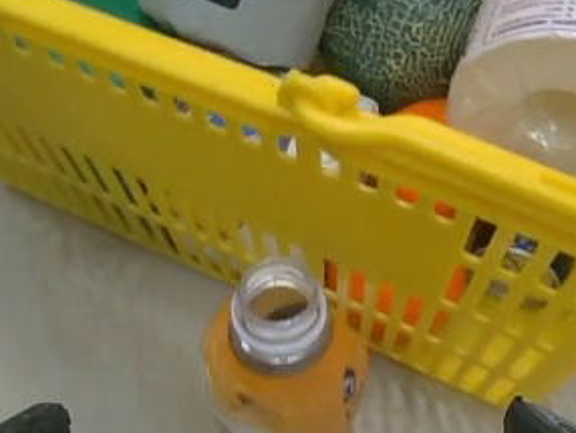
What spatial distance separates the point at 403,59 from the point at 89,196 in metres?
0.20

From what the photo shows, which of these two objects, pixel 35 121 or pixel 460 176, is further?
pixel 35 121

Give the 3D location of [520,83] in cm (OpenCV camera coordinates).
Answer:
(11.2, -6.3, 39.4)

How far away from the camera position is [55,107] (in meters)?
0.38

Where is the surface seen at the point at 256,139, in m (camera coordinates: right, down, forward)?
(-0.012, -0.029, 0.316)

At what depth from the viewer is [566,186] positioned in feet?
0.77

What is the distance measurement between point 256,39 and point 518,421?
332 millimetres

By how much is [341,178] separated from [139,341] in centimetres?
22.5

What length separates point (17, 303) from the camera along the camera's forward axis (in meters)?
0.49

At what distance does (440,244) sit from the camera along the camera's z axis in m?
0.31

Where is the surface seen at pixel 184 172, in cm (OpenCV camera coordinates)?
(-4.8, -1.9, 37.2)

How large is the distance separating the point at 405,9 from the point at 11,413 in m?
0.32

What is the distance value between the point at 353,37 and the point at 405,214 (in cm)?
20.3

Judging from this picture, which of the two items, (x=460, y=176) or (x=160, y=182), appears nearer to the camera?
(x=460, y=176)

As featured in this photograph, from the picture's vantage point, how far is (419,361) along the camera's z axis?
43.3 cm

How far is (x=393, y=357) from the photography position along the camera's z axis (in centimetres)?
44.6

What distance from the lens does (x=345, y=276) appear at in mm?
383

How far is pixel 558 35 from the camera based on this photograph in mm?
367

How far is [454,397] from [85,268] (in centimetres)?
24.3

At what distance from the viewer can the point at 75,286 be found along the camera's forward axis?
498mm
